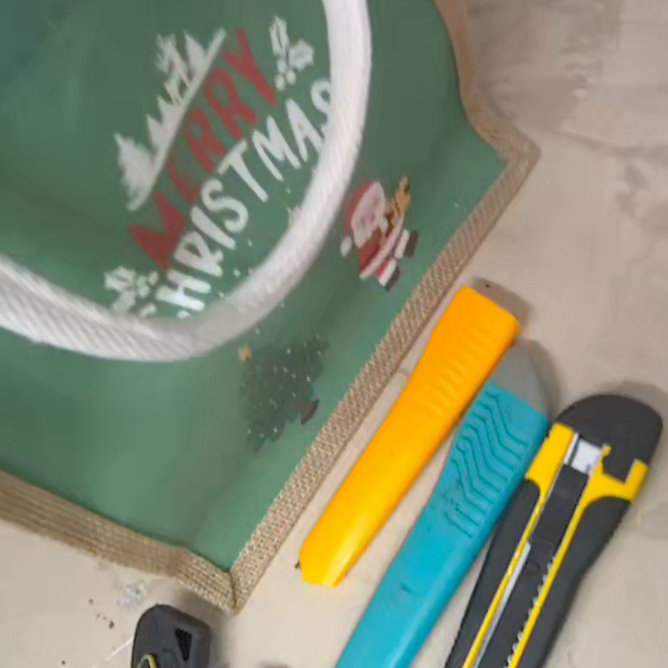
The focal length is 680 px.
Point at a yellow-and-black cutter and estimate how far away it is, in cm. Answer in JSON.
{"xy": [576, 492], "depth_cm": 25.9}
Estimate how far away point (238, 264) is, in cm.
25.7
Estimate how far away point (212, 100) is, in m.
0.224
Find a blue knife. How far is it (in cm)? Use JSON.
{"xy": [503, 429], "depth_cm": 28.1}
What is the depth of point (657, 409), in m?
0.277
